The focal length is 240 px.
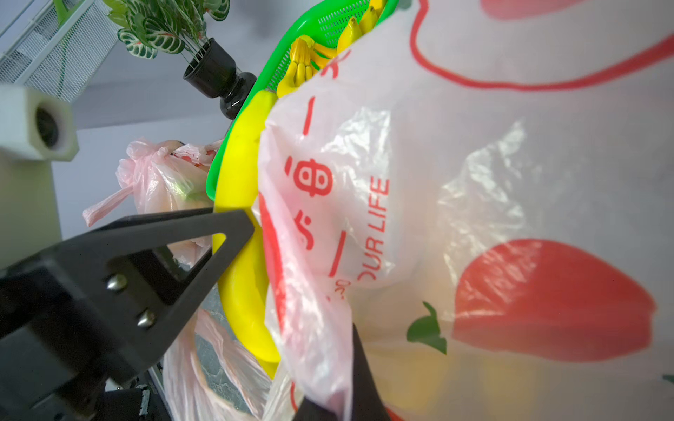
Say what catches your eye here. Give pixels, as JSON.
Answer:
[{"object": "banana", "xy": [240, 175]}]

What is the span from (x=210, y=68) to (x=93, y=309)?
0.454 m

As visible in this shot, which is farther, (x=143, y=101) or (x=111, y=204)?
(x=143, y=101)

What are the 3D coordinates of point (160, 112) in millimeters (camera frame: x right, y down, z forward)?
(-481, -231, 633)

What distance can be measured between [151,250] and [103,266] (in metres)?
0.020

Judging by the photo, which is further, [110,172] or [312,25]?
[110,172]

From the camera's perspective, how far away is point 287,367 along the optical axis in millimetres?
72

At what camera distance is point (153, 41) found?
1.255 ft

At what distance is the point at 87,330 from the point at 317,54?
0.458m

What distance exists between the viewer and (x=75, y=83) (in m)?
0.433

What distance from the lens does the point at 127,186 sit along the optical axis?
1.356 ft

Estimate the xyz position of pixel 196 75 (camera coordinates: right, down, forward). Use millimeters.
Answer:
(-257, -217, 424)

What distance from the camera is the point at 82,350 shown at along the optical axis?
0.085m

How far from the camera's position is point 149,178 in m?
0.414

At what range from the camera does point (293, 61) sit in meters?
0.412

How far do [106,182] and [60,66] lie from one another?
0.778 feet

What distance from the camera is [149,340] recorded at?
9.7cm

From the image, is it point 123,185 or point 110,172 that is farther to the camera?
point 110,172
